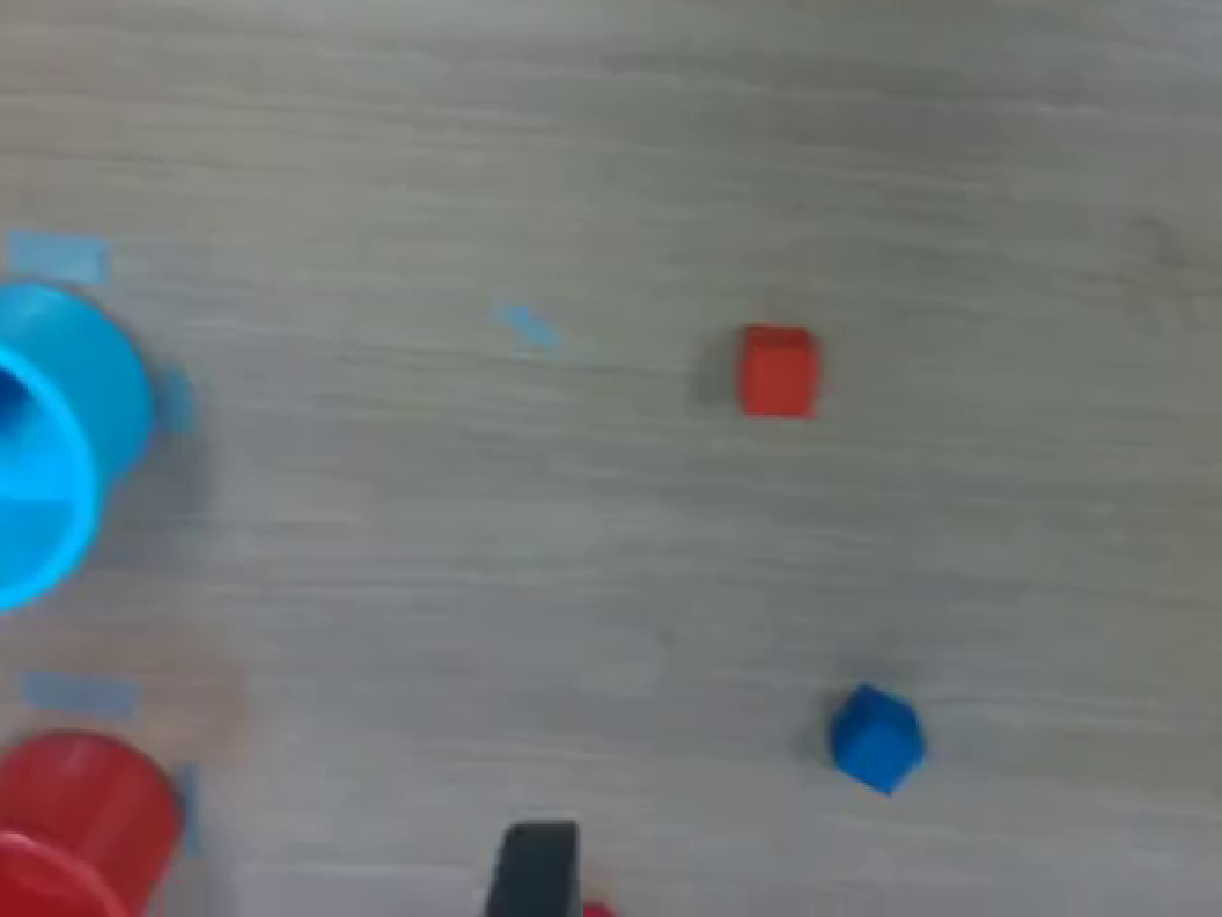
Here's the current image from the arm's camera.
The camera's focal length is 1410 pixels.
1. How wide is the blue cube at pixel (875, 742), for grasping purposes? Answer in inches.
Looks like 1.5 inches.
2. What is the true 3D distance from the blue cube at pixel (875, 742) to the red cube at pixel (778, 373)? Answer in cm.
Around 15.3 centimeters, point to point.
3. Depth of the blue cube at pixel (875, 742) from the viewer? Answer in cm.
Its depth is about 53.1 centimeters.
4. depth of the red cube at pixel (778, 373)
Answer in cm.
Close to 47.7 centimeters.
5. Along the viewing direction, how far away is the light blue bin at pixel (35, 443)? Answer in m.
Approximately 0.504 meters.
